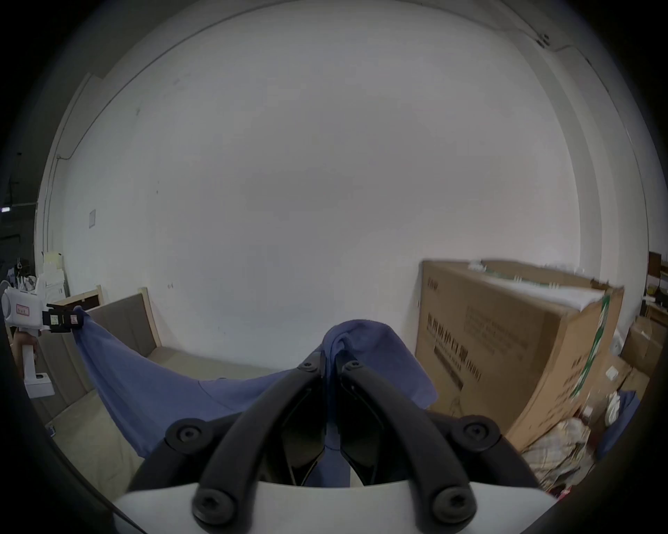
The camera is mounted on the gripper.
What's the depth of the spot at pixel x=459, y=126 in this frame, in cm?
roughly 65.4 cm
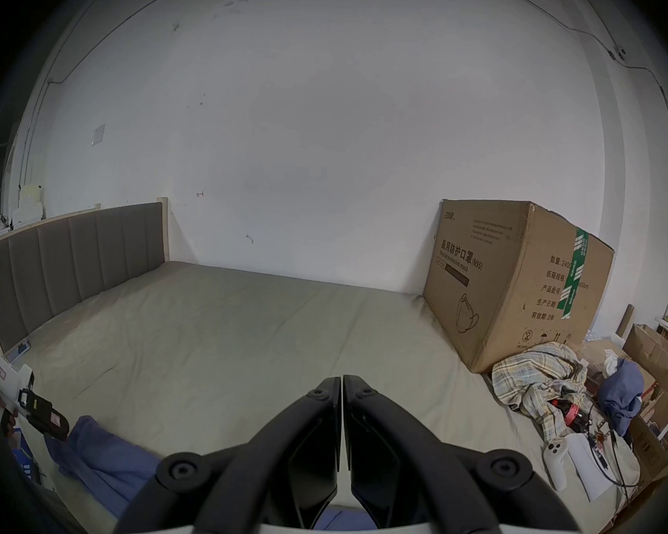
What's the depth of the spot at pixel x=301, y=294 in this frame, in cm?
roughly 92.5 cm
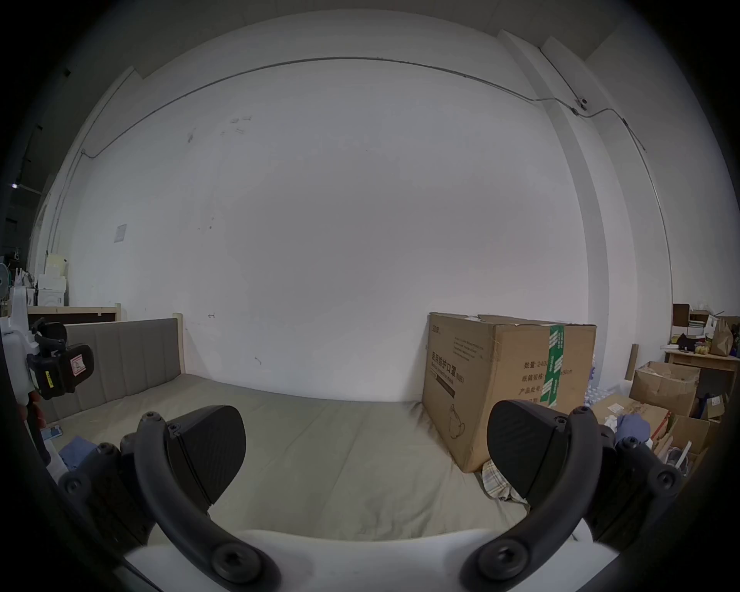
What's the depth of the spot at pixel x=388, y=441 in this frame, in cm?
roughly 72.4 cm
